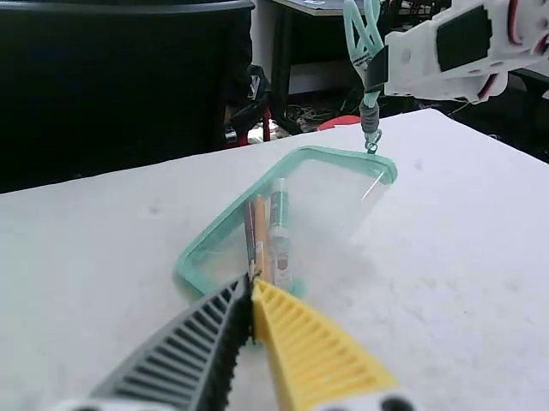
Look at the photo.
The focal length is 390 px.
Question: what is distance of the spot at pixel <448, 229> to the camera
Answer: The spot at pixel <448, 229> sits about 17.5 in away.

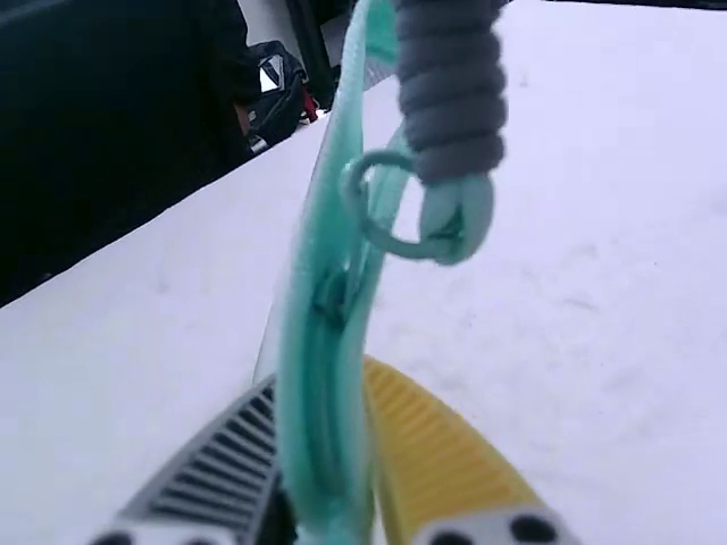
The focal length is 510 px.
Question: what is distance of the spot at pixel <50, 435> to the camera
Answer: The spot at pixel <50, 435> sits about 12.2 in away.

